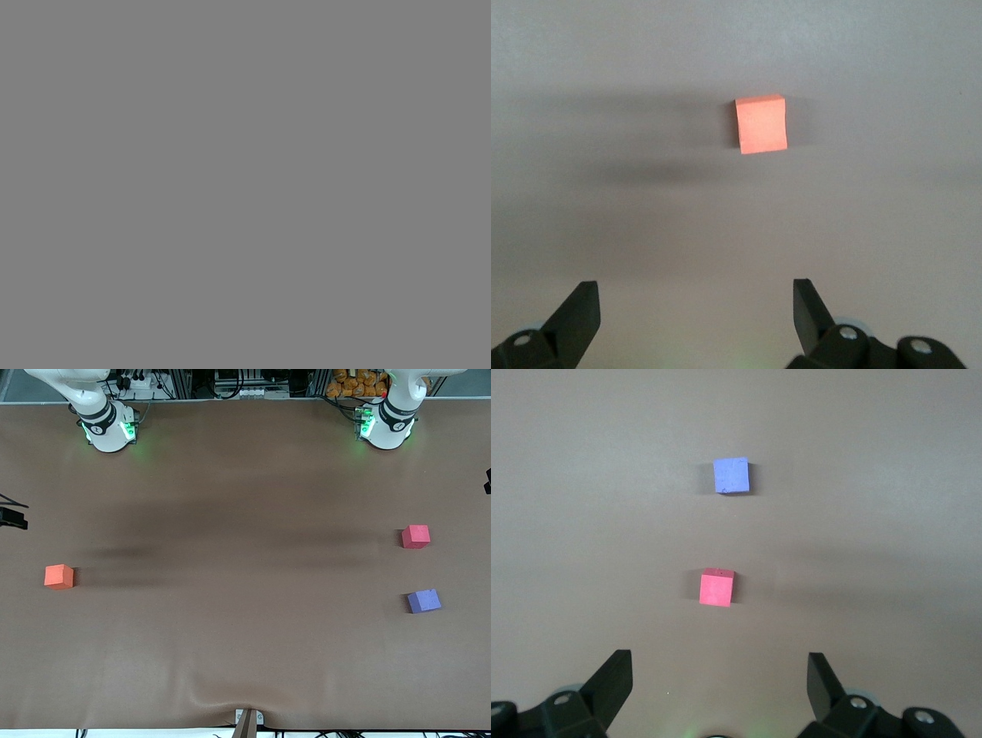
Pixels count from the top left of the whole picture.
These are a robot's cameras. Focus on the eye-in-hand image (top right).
For the fingertips to be even with the orange block at pixel [763, 125], the arm must advance 25 cm.
The lateral move that lines the hand up with the orange block at pixel [763, 125] is 7 cm right.
In the tool frame, the up-or-down offset from the tool line to the orange block at pixel [763, 125] is 8 cm up.
